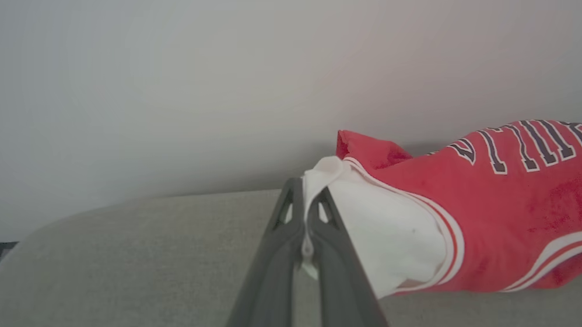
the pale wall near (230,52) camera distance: 24.9 centimetres
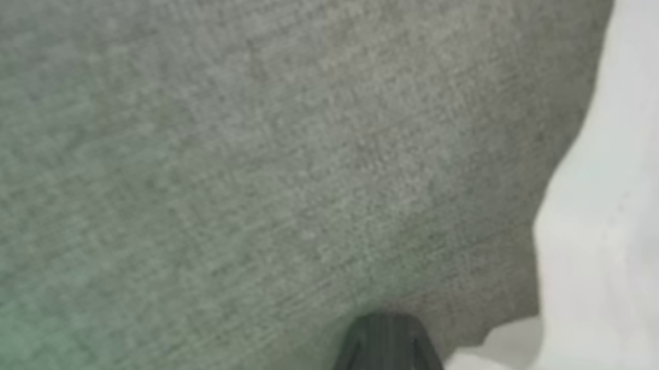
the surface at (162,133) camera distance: 7.6 centimetres
